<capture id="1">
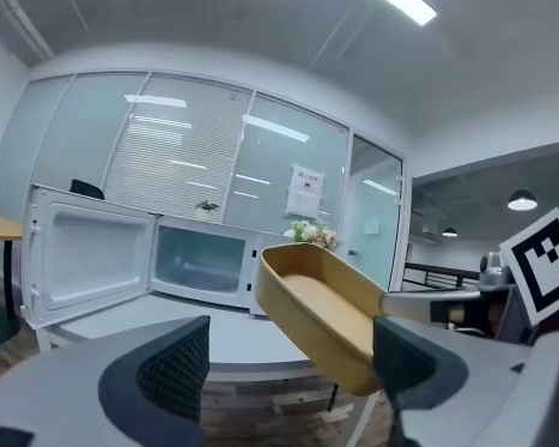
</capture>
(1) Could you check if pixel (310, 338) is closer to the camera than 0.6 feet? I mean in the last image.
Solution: yes
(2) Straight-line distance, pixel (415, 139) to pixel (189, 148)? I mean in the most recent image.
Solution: roughly 9.4 feet
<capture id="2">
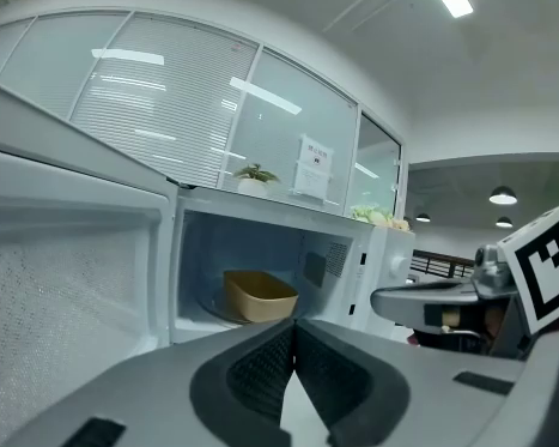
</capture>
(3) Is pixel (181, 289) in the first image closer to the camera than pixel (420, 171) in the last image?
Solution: yes
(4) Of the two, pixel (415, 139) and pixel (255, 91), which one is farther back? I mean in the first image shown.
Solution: pixel (415, 139)
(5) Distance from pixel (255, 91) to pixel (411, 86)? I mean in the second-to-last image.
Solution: roughly 8.2 feet
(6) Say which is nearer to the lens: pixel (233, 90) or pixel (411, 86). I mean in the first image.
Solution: pixel (233, 90)
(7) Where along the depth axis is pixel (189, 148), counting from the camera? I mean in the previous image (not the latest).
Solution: roughly 4.6 feet
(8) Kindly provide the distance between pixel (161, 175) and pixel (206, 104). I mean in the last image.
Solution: roughly 3.9 feet
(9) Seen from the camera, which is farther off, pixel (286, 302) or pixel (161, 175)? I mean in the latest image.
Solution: pixel (286, 302)
